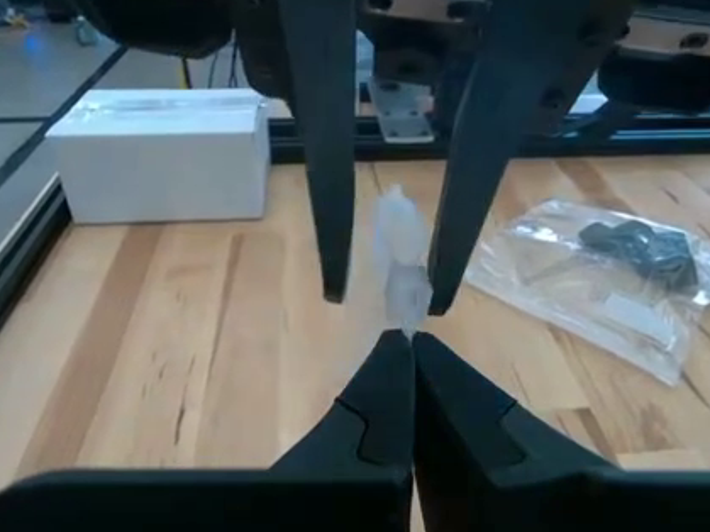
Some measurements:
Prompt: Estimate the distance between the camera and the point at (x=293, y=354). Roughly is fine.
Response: 34 centimetres

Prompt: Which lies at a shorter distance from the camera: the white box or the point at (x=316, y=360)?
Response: The point at (x=316, y=360)

